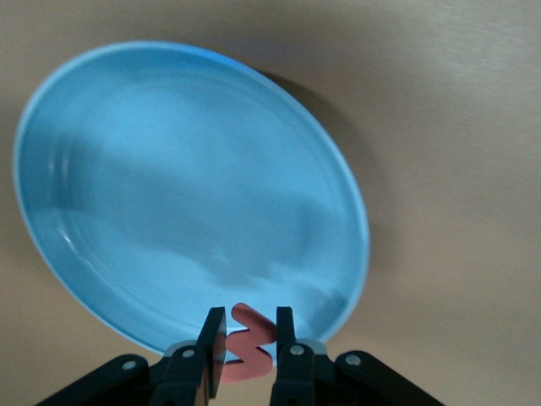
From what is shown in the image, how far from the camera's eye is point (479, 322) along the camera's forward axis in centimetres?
18.3

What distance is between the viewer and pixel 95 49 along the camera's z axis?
16.3cm

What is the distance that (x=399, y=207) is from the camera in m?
0.164

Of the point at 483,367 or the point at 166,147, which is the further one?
the point at 483,367

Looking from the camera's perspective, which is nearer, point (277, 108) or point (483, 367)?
point (277, 108)

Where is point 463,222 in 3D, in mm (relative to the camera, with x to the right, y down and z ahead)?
(94, 9, 160)

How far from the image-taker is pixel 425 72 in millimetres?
136

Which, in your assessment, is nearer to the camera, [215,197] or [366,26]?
[366,26]

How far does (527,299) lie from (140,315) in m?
0.232

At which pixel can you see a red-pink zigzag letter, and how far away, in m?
(252, 352), 0.154 m

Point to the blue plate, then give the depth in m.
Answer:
(190,195), 0.182 m

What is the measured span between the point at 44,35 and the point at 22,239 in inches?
5.93

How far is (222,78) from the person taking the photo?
0.473ft

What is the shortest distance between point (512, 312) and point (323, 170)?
132 mm

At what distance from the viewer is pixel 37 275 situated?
0.832 ft

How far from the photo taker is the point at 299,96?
152mm

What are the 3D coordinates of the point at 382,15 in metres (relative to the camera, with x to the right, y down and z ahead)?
(0.044, -0.076, 0.131)

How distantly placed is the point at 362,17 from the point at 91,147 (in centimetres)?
15.0

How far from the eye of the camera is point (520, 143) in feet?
0.459
